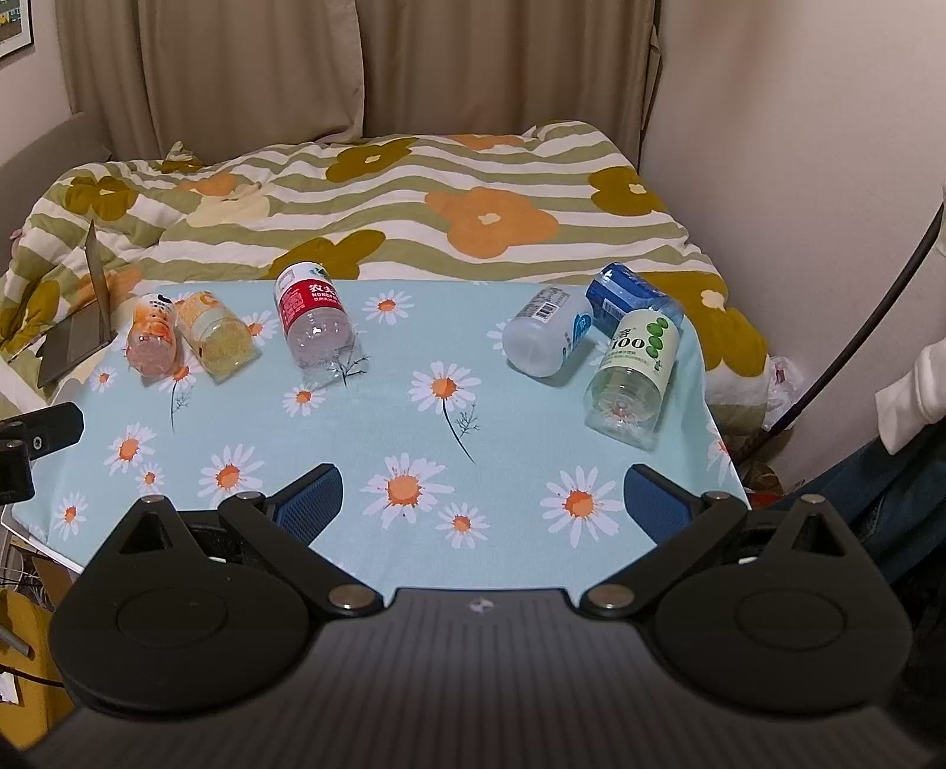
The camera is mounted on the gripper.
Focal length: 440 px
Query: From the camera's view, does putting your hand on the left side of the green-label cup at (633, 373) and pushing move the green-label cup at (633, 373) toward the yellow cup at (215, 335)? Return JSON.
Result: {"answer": "no"}
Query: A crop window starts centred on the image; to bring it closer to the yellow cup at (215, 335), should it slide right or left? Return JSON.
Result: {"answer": "left"}
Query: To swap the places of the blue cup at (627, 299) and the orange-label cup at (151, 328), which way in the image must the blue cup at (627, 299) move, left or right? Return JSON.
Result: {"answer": "left"}
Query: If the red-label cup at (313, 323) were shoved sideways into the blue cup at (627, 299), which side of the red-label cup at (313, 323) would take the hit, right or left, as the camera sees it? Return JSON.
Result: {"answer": "right"}
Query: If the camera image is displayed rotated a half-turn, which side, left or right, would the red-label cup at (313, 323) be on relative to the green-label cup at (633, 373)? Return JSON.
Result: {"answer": "right"}
